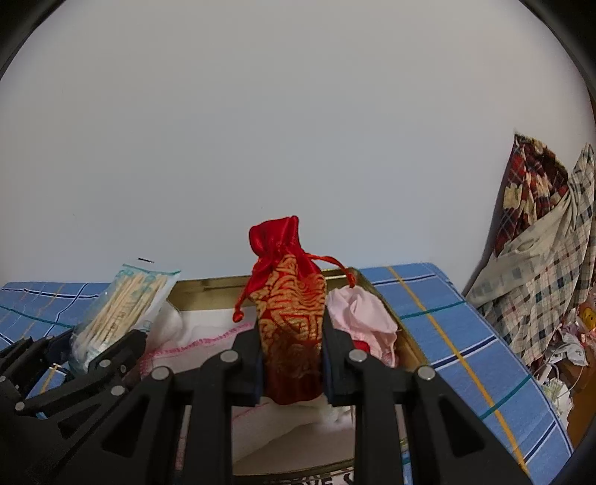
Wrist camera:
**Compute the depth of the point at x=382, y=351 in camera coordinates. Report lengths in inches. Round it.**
7 in

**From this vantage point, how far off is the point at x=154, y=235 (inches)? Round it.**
12 in

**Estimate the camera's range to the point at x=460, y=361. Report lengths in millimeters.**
169 mm

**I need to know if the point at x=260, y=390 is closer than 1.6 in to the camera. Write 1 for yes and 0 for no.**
0

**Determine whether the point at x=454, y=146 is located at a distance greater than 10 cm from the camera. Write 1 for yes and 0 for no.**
1

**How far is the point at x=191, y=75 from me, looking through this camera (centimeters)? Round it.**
20 cm

